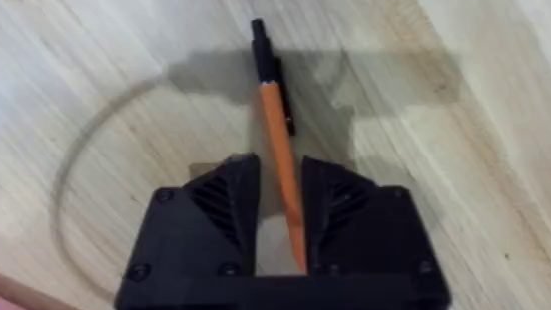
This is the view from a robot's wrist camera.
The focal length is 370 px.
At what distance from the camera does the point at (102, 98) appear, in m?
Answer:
It's about 0.193 meters away.
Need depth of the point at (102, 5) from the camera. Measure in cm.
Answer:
That's 18.5 centimeters.
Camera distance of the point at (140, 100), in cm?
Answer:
19.5 centimeters from the camera.
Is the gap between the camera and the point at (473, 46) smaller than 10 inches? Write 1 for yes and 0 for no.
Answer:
1
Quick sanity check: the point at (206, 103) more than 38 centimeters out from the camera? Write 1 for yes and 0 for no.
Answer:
0
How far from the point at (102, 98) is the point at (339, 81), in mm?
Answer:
I'd say 129 millimeters.
